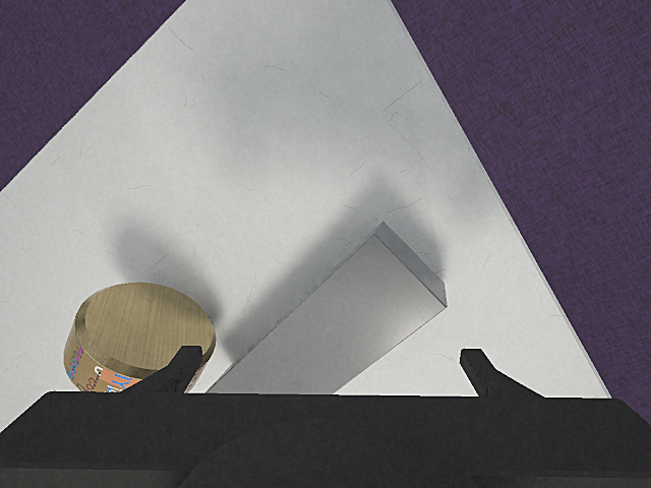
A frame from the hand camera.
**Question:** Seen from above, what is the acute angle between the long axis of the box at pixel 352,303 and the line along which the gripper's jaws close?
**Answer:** 47°

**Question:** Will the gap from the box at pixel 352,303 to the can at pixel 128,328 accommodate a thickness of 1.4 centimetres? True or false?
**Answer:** False

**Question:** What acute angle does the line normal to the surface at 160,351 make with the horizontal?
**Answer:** 0°

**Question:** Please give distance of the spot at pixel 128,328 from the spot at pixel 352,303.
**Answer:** 13.6 centimetres

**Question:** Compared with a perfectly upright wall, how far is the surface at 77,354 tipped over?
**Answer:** 71°

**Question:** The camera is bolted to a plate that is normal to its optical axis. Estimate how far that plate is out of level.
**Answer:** 21°

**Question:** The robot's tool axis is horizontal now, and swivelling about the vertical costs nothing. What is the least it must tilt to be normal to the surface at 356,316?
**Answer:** 90°

